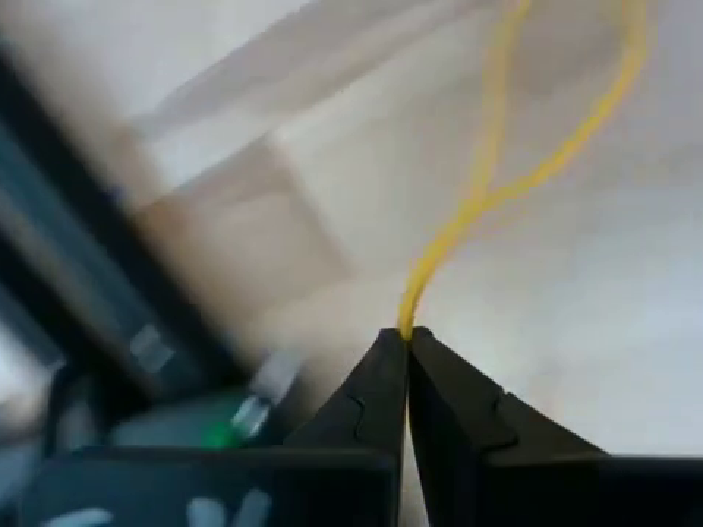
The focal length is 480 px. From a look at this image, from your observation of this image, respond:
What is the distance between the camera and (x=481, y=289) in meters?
0.130

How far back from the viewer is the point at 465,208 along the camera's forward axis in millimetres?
119

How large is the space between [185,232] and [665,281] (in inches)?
5.22

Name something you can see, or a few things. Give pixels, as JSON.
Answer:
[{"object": "yellow rubber band", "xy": [479, 199]}]

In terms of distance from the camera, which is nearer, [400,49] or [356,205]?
[400,49]

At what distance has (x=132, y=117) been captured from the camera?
0.132 metres

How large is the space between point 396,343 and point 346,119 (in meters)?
0.056

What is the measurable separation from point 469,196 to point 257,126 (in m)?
0.057

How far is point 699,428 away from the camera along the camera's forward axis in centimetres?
13.3

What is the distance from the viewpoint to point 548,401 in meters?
0.142

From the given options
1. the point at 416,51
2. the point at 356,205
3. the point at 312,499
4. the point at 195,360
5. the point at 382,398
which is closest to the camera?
the point at 312,499

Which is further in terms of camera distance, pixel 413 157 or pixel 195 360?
pixel 195 360

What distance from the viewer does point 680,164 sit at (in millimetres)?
102

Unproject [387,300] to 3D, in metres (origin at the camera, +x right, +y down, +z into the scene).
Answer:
(0.010, 0.011, 0.139)

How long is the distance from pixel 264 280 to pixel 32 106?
0.084m

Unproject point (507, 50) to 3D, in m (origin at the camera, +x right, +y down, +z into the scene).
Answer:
(0.033, -0.045, 0.100)

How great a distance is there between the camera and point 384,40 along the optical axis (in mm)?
105

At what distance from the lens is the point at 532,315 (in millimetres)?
129
